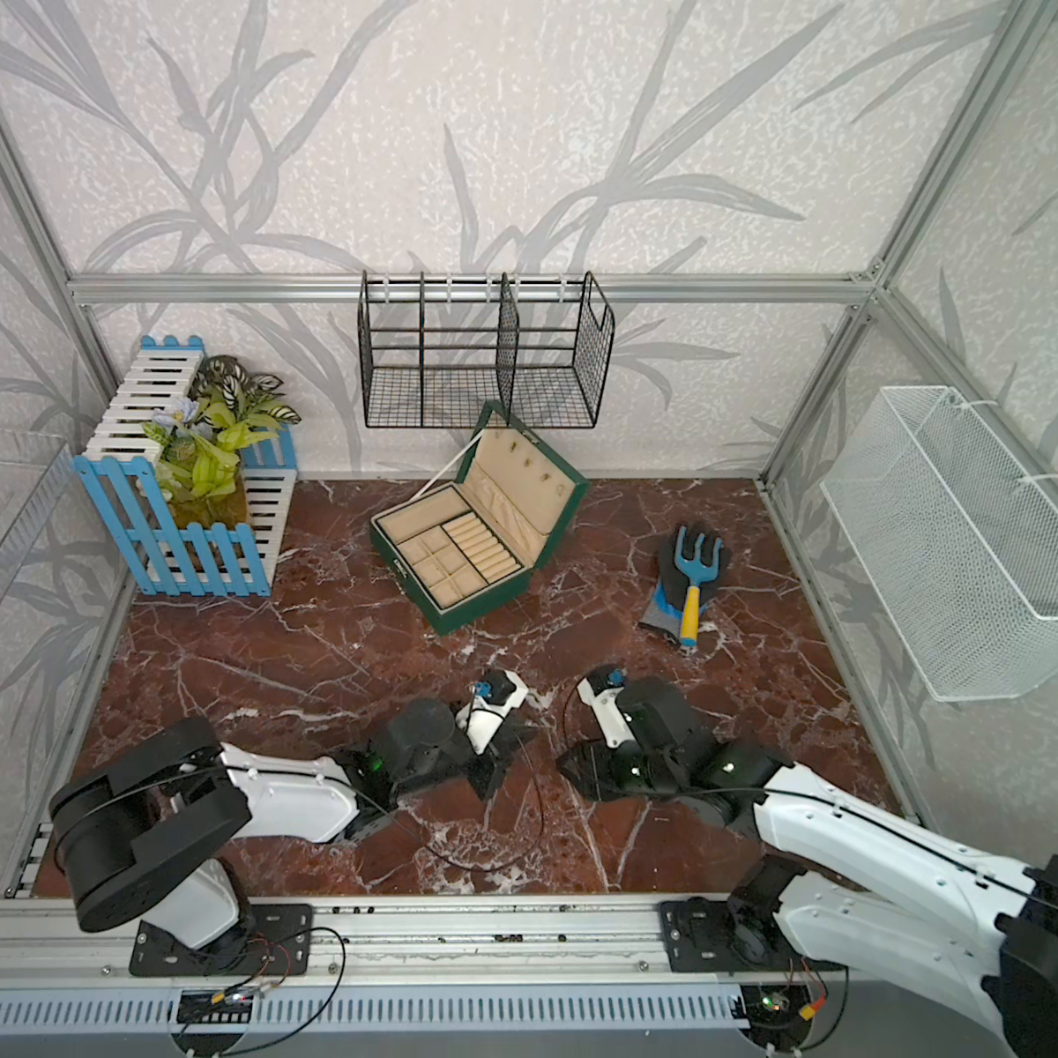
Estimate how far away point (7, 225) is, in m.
0.85
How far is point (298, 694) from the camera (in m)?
0.95
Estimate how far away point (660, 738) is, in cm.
66.0
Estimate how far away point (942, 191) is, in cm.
84.3
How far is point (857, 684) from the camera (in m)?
1.01
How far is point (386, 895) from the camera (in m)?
0.79
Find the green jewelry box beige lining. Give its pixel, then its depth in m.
(458, 548), 1.052 m
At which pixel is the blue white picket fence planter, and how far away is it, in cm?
(119, 468), 86.4 cm
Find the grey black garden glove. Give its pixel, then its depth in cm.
(662, 618), 103.0 cm
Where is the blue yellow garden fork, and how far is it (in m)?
(696, 569), 1.073 m
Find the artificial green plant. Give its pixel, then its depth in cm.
(198, 441), 89.9 cm
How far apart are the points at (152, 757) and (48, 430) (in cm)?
67.3
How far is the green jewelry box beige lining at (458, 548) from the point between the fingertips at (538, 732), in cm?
34.7
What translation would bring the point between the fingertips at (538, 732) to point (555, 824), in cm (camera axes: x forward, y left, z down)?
4.0, -2.8, 13.2
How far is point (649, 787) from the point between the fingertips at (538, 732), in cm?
14.7
